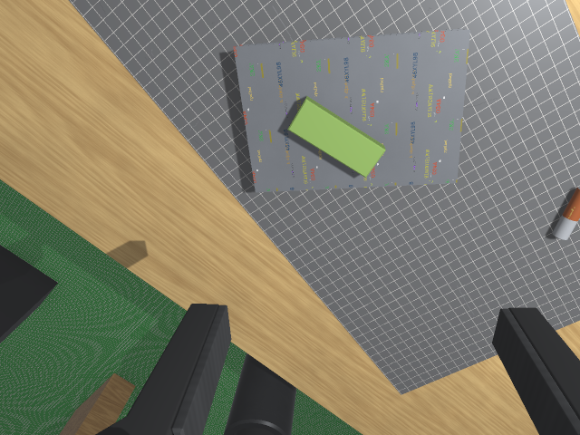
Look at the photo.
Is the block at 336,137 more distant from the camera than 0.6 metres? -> no
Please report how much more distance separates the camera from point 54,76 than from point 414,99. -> 0.052 metres
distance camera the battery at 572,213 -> 0.355 metres
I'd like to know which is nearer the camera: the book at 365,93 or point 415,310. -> the book at 365,93
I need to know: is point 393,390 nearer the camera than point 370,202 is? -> no
